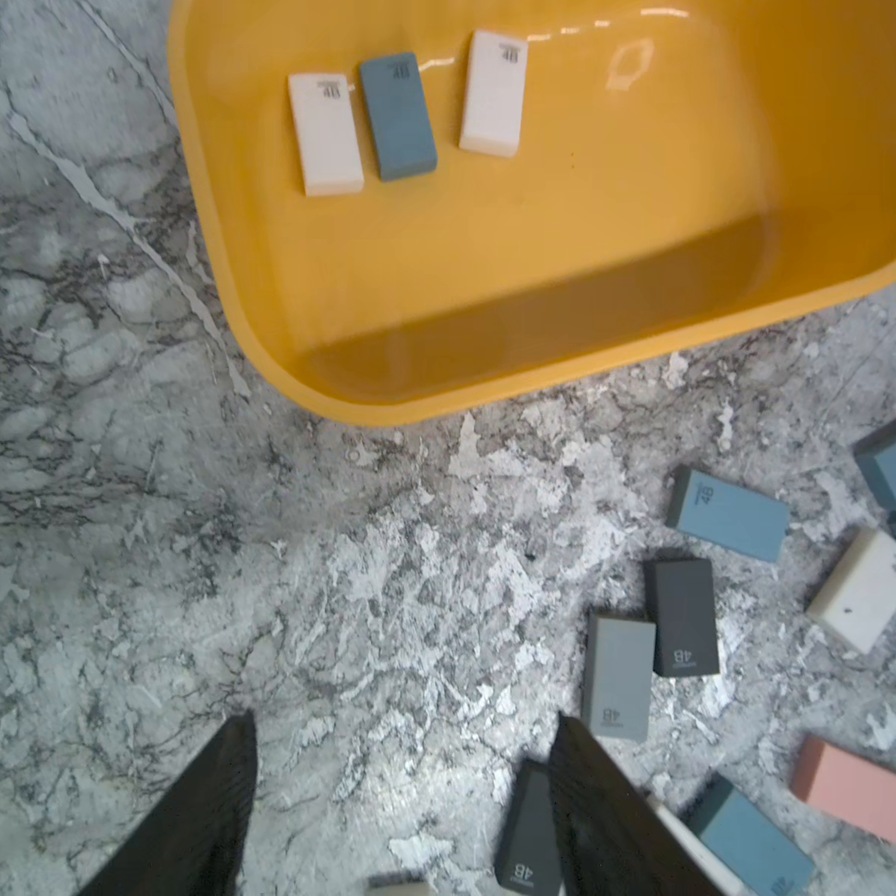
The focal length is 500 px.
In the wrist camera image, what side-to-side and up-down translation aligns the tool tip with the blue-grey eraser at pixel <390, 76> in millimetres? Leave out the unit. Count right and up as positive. -1, 126
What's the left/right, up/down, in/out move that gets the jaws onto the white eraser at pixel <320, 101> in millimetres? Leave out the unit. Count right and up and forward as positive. -30, 117, 183
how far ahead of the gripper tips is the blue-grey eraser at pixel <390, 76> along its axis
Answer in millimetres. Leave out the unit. 190
